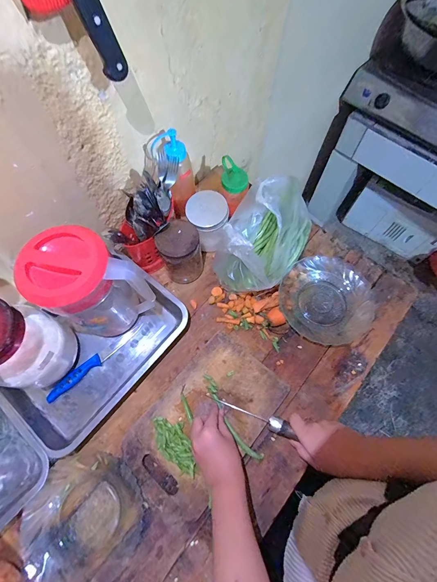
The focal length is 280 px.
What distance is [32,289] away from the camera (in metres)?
0.38

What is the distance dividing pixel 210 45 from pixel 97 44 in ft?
0.94

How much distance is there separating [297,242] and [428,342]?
1.12 meters

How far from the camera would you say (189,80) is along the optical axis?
1.732ft

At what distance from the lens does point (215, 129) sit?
67.3 centimetres

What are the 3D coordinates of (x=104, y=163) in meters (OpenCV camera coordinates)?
(-0.203, -0.228, 0.508)

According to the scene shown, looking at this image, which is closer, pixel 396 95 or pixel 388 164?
pixel 396 95

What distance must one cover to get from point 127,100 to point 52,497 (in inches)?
26.15

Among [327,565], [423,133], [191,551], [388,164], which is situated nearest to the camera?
[327,565]

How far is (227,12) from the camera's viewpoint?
19.51 inches

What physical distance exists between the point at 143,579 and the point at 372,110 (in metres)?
1.45

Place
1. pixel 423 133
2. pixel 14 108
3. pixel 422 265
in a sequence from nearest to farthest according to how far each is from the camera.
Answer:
1. pixel 14 108
2. pixel 423 133
3. pixel 422 265

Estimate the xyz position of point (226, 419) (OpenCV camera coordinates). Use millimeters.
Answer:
(15, 231, 511)

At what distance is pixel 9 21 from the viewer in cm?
30.2

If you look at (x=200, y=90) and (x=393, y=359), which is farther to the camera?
(x=393, y=359)

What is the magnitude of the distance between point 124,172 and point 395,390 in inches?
53.45

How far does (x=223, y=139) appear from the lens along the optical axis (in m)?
0.72

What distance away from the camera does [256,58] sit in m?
0.63

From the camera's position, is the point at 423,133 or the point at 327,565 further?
the point at 423,133

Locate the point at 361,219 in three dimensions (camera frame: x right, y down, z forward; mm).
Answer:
(750, -377, 1489)

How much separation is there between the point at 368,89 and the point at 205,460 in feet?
4.16

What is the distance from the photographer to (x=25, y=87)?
13.73 inches

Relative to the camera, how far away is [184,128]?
59.3 centimetres
